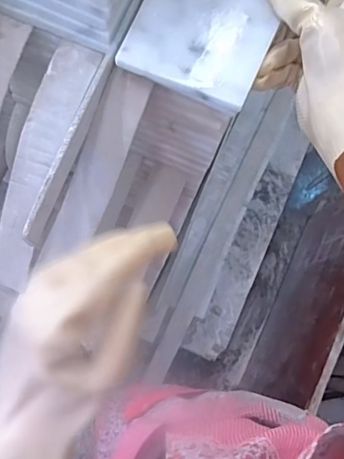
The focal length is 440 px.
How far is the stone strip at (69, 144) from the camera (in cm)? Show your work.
Edges: (106, 55), (29, 244)
Actual span ~ 15.3 cm
Apparent span = sqrt((106 - 29)**2 + (244 - 55)**2) = 204 px
Depth = focal length * actual span / apparent span = 440 * 15.3 / 204 = 33.0 cm
